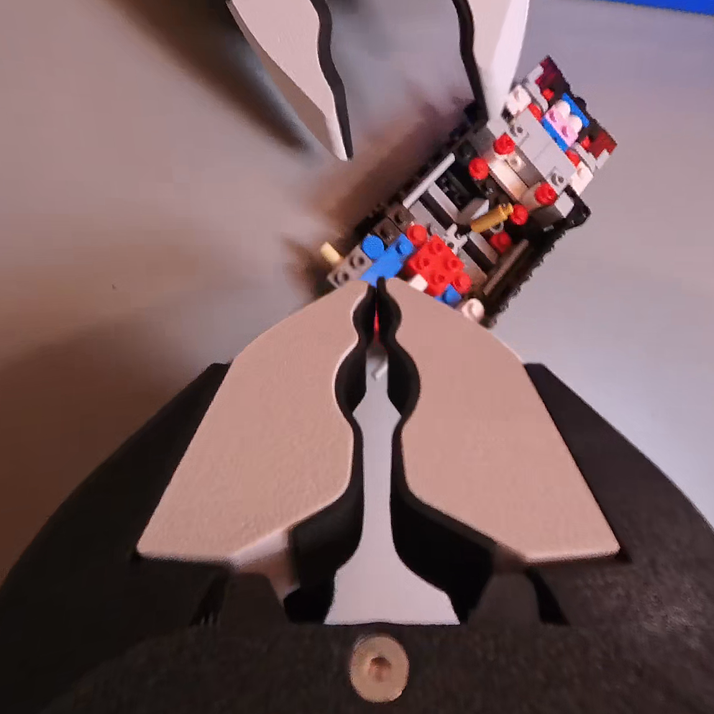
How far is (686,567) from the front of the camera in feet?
0.206

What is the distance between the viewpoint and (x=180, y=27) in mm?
165

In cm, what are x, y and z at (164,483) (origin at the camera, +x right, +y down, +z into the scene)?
(-2.8, 1.8, 7.6)

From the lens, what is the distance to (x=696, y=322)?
238 millimetres

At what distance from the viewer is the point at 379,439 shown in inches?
7.11

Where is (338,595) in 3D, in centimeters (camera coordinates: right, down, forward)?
(-0.5, 7.6, 17.3)

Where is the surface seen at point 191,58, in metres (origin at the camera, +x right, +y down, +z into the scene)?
(-0.056, -0.103, 0.165)

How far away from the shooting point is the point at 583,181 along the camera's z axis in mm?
181

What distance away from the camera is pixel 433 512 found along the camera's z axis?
0.070m

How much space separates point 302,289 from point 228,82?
0.252 ft

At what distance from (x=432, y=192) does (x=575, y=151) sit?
0.194 feet

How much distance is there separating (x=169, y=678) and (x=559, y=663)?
3.8 cm

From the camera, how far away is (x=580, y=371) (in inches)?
8.38

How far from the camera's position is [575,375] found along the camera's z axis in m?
0.212

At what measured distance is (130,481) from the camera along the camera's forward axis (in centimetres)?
7.7
